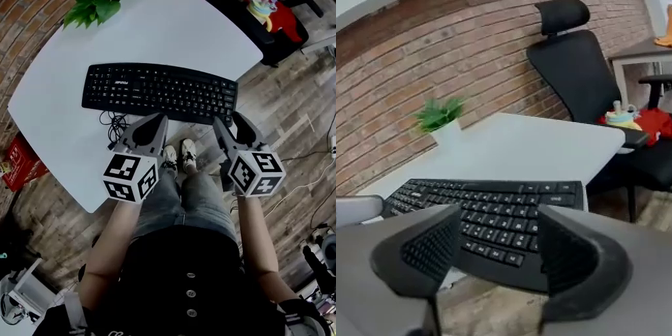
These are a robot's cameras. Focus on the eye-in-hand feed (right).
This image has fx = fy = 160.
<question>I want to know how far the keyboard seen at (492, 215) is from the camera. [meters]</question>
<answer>I'd estimate 0.210 m.</answer>
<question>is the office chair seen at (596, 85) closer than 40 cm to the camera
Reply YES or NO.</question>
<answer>NO</answer>
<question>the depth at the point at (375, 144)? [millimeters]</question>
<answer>The point at (375, 144) sits about 587 mm away.</answer>
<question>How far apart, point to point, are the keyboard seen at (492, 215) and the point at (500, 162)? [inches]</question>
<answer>Around 6.3 in, point to point.</answer>
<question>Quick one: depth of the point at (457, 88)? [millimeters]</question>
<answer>629 mm.</answer>
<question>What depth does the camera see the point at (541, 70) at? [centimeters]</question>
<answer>About 61.8 cm from the camera.</answer>
